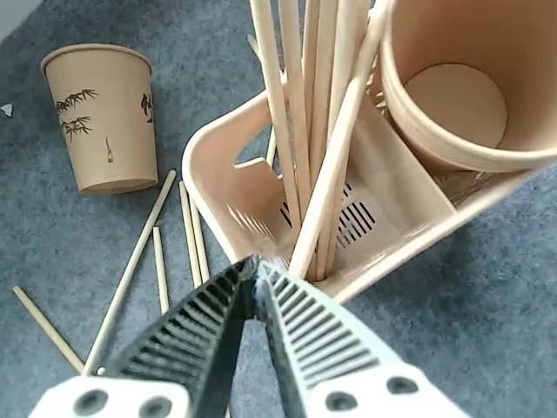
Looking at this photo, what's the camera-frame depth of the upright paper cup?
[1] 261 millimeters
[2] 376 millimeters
1

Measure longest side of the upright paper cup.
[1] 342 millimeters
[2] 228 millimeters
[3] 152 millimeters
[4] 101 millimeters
4

